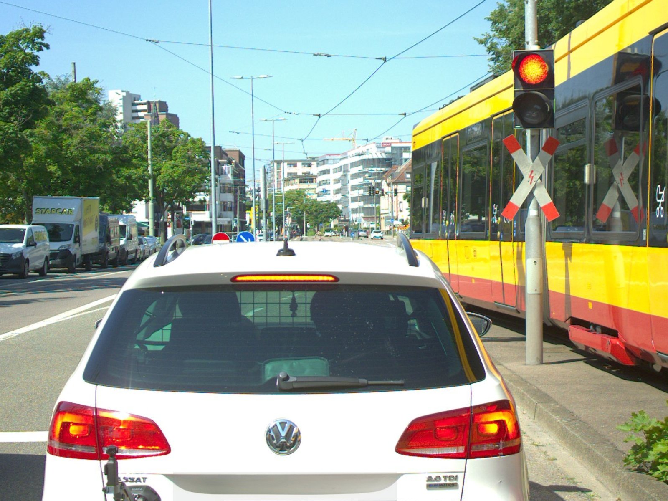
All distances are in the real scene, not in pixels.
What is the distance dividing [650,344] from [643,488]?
12.3 feet

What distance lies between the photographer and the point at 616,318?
40.5ft

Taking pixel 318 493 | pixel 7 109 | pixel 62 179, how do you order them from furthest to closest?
1. pixel 62 179
2. pixel 7 109
3. pixel 318 493

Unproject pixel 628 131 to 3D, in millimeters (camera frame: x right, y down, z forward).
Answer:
(2757, -1110, 13428)

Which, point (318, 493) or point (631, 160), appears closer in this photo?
point (318, 493)

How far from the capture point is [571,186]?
1413cm

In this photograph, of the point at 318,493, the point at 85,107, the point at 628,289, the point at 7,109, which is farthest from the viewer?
the point at 85,107

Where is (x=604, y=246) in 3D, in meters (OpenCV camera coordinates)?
(2.41, -0.03, 12.74)

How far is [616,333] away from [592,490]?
4.36 metres

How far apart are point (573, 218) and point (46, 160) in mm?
54288

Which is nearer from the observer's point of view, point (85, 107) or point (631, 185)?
point (631, 185)

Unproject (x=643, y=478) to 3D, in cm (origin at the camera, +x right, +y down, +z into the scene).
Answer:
(172, 125, 794)

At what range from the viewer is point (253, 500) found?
4.47 meters

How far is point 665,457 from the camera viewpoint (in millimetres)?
7700

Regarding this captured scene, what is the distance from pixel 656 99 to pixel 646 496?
5.34m

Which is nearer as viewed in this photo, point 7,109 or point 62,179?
point 7,109

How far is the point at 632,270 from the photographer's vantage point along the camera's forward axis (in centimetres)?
1160

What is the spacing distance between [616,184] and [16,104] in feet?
148

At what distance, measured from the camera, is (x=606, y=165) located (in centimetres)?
1319

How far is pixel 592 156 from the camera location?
44.6 ft

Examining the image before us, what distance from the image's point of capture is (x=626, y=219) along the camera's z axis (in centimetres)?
1365

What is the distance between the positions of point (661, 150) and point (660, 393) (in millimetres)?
1966

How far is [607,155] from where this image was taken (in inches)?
521
